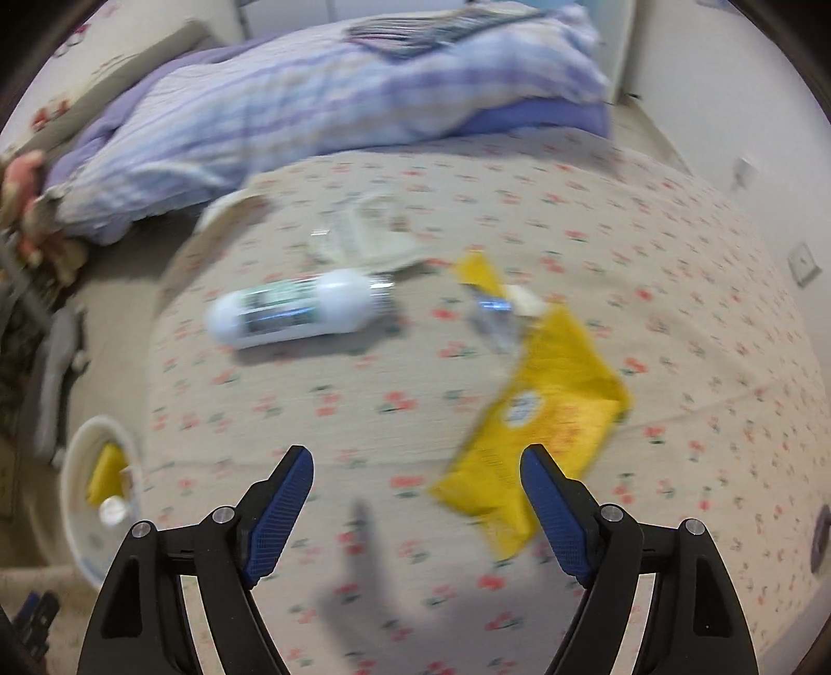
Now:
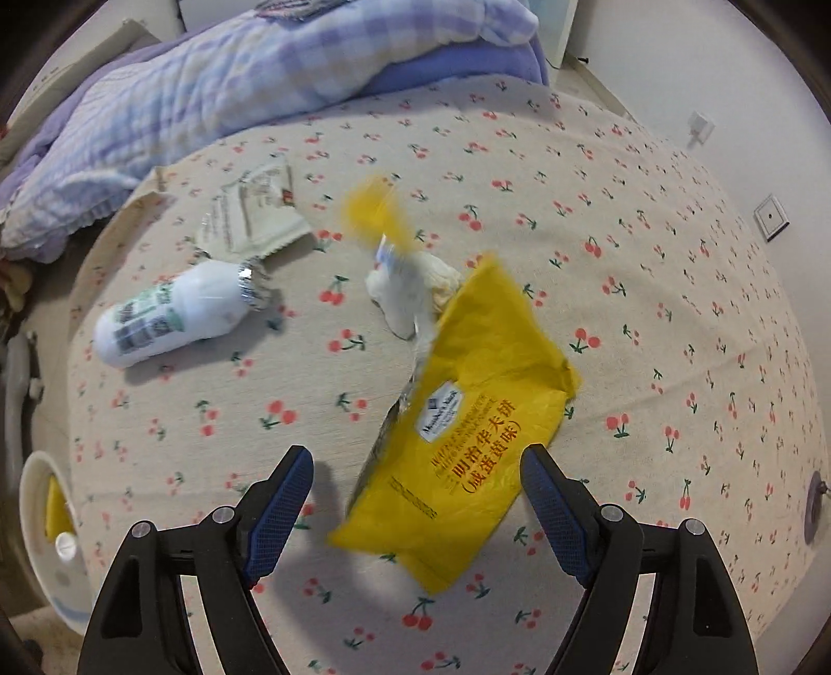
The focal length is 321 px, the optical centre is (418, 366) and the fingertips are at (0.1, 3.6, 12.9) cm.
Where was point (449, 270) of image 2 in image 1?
[537, 303]
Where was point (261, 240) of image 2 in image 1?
[385, 258]
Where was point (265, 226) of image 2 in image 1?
[386, 246]
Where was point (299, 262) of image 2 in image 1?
[414, 282]
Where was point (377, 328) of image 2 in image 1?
[481, 343]
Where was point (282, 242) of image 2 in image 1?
[404, 262]
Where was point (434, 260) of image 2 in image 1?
[527, 295]
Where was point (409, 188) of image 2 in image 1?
[501, 230]
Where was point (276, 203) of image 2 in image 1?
[387, 227]
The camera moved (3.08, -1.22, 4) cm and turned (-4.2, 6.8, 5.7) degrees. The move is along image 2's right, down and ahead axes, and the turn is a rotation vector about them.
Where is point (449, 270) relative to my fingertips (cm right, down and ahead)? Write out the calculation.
In image 1: (537, 303)
Lens distortion: too large to triangulate
Depth by eye: about 14.2 cm
Right of the camera: about 1.4 cm
Down from the camera: about -4.4 cm
From the fingertips = (right, down, depth) - fingertips = (1.4, -4.4, 14.2) - (0.1, 3.6, 12.9) = (1.3, -8.0, 1.3) cm
If I closed now, would that point be between the fingertips? no
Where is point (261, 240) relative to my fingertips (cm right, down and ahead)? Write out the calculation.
In image 1: (385, 258)
Lens distortion: too large to triangulate
Depth by eye: about 14.8 cm
Right of the camera: about -8.4 cm
Down from the camera: about -6.8 cm
From the fingertips = (right, down, depth) - fingertips = (-8.4, -6.8, 14.8) - (0.1, 3.6, 12.9) = (-8.5, -10.4, 1.9) cm
If I closed now, would that point be between the fingertips? no
